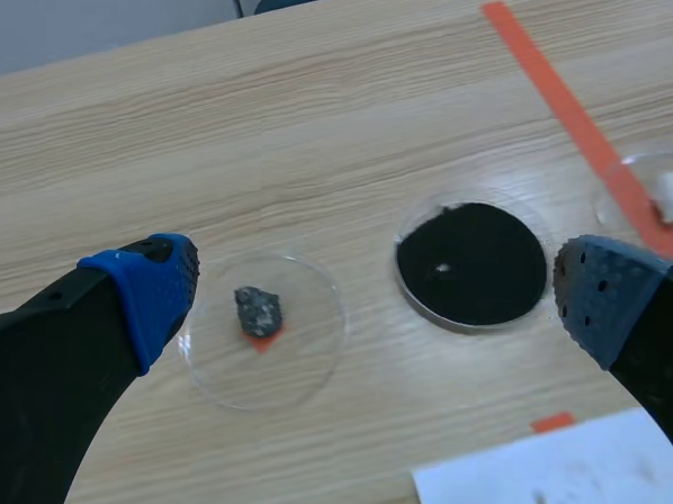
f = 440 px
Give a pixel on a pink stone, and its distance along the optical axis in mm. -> I can't find the pink stone in this picture.
Point to a small dark grey stone, then give the depth in mm. -> (258, 311), 237 millimetres
